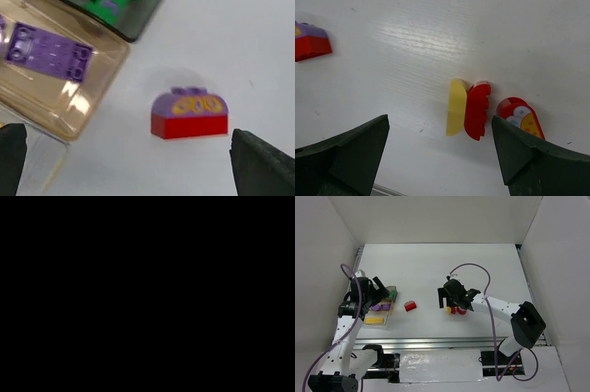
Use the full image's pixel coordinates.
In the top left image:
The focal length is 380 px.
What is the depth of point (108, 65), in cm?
27.9
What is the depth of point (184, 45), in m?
0.356
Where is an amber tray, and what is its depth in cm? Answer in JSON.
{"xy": [96, 95], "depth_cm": 26.8}
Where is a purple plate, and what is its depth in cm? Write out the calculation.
Location: (48, 51)
Endpoints: (9, 41), (87, 66)
Apparent span = √((87 − 9)² + (66 − 41)²) = 82 px
Real span ≈ 6.2 cm
Distance from the camera = focal length × real span ÷ apparent span = 380 × 6.2 ÷ 82 = 28.7 cm
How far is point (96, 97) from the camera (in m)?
0.267
